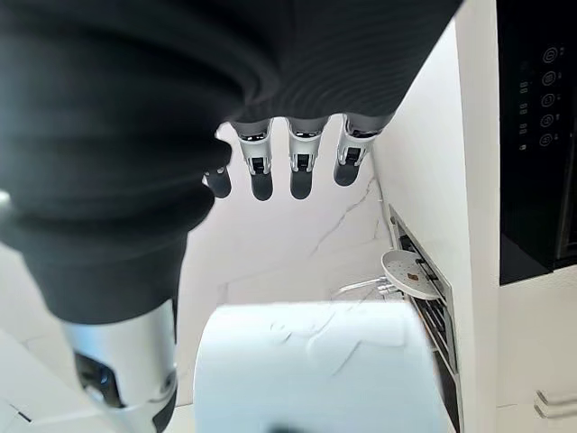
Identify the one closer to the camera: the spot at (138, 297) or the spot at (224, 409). spot at (138, 297)
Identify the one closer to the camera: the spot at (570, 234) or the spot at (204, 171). spot at (204, 171)
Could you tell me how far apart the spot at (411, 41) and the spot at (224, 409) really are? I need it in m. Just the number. 0.115
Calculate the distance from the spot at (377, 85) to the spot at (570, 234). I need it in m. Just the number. 0.588
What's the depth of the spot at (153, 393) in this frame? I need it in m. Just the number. 0.075
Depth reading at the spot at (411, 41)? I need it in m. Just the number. 0.071
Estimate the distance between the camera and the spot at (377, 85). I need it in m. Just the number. 0.084
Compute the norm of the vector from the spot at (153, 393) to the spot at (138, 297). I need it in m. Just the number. 0.032
